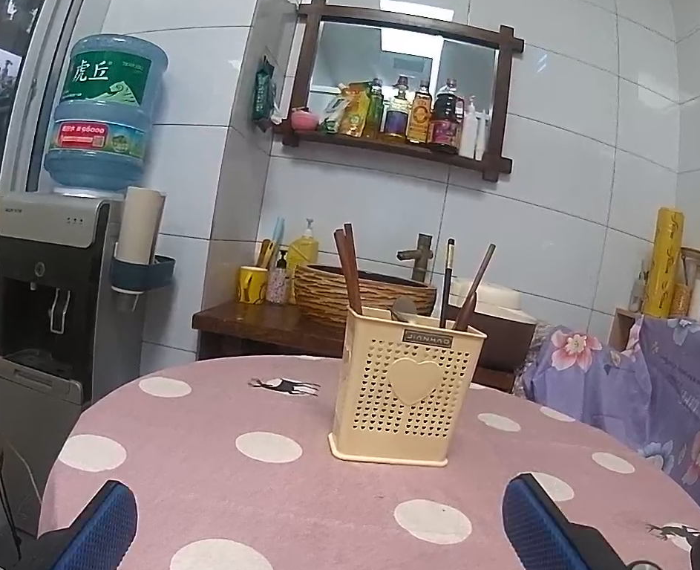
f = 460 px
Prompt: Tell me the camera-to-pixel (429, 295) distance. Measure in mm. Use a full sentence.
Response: Seen from the camera, pixel (429, 295) lies at a depth of 1158 mm.

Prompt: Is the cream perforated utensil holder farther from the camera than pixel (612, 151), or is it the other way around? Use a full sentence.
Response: Ranking the cream perforated utensil holder and pixel (612, 151) by depth, the farther comes out as pixel (612, 151).

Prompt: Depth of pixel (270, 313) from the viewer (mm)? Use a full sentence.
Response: From the viewpoint of this photo, pixel (270, 313) is 1239 mm away.

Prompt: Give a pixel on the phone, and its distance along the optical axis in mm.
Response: I can't see the phone here.

